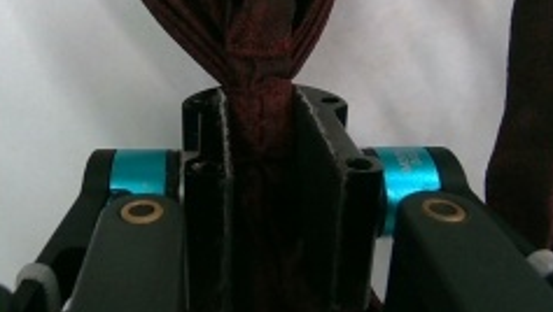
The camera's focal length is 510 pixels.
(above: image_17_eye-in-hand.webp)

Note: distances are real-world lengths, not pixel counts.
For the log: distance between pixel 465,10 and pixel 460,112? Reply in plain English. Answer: Approximately 2.7 centimetres.
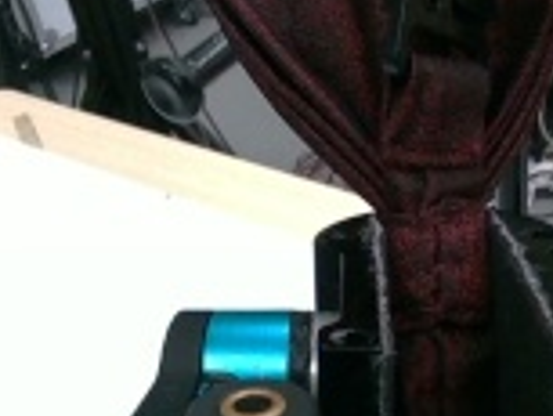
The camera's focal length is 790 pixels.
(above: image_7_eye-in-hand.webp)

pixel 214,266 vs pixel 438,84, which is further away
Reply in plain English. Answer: Pixel 214,266.
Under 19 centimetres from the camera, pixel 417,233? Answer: Yes.
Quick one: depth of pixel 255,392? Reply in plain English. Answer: It's about 7.1 centimetres away.
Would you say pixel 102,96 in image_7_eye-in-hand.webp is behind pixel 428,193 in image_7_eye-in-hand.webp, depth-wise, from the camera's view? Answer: Yes.
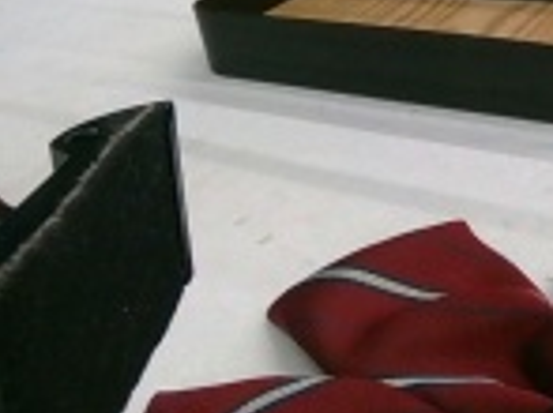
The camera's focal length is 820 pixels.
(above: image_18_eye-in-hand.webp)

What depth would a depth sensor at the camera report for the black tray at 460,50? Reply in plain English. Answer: 28.2 centimetres.
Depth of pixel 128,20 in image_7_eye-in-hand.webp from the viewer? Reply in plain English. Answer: It's about 139.3 centimetres away.
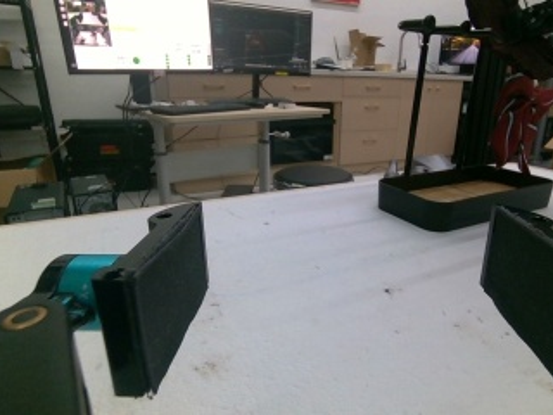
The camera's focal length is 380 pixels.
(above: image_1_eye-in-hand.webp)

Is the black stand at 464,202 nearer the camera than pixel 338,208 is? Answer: Yes.
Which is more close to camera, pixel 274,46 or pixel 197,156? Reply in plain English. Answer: Pixel 197,156, I think.
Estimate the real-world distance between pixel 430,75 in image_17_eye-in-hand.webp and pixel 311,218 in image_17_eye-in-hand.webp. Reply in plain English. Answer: It's about 5.8 centimetres.
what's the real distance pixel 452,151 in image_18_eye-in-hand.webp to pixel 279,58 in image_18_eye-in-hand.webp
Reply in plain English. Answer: Roughly 9.9 centimetres.
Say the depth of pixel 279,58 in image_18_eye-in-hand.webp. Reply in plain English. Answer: Around 33.9 centimetres.
